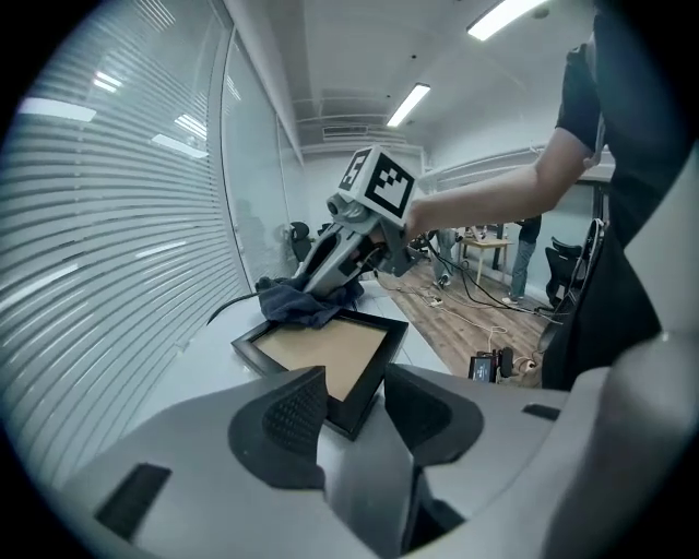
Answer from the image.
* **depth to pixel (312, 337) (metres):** 0.16
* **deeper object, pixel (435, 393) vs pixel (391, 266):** pixel (391, 266)
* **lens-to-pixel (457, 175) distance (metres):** 2.43
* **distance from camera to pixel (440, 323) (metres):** 1.62
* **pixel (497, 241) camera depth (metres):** 1.84
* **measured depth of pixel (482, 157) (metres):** 1.64
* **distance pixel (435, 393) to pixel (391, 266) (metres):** 0.17
